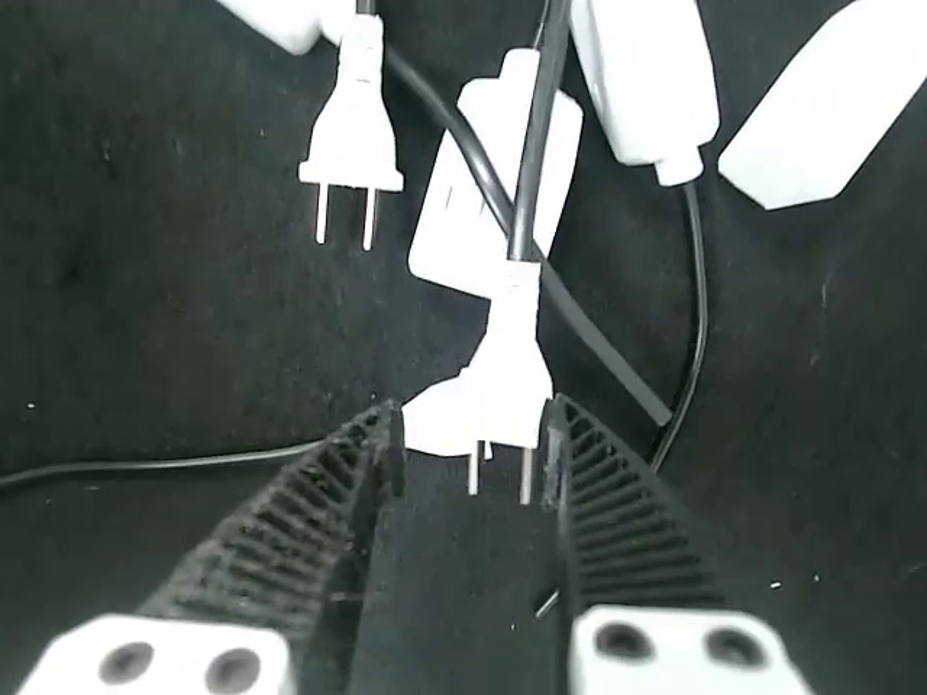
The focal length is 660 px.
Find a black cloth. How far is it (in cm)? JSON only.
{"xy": [178, 319], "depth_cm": 17.7}
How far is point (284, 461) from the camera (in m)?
0.182
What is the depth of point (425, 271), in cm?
16.2
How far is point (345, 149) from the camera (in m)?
0.153
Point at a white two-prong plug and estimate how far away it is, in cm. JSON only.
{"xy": [352, 145], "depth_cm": 15.3}
